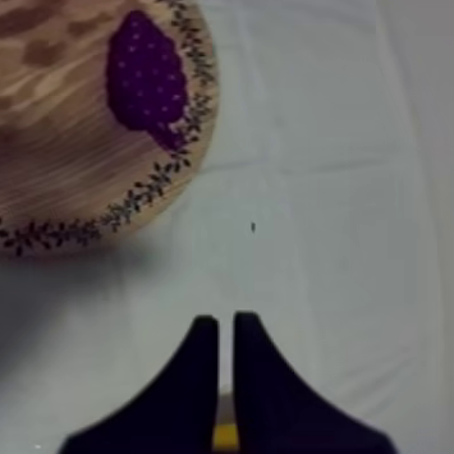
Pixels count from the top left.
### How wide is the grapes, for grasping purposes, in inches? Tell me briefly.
I'd put it at 2.5 in.

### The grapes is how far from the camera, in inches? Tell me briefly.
It's 14.5 in away.

